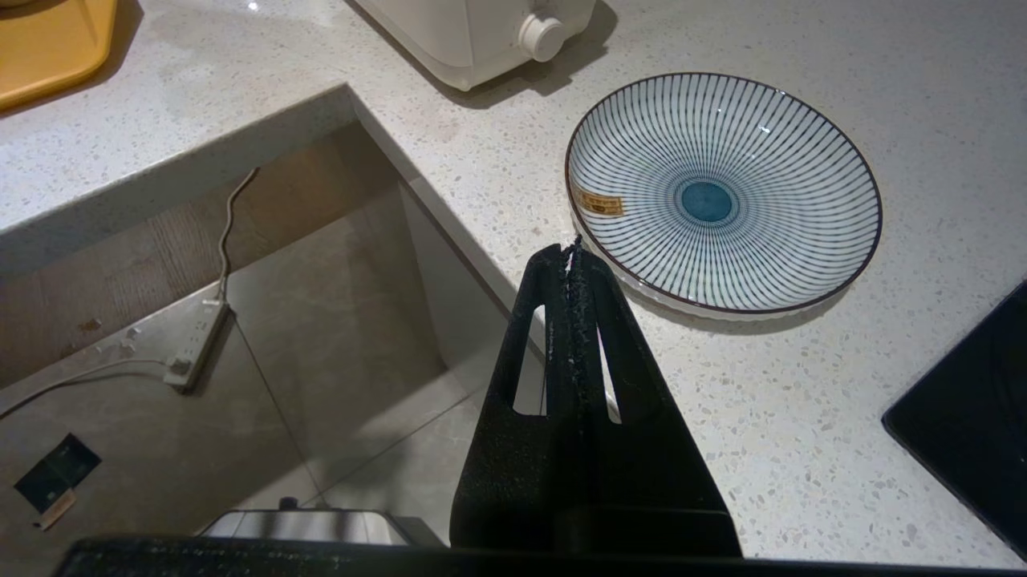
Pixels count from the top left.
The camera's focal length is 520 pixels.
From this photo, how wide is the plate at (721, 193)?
18.3 cm.
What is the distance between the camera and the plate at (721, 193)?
33.0 cm.
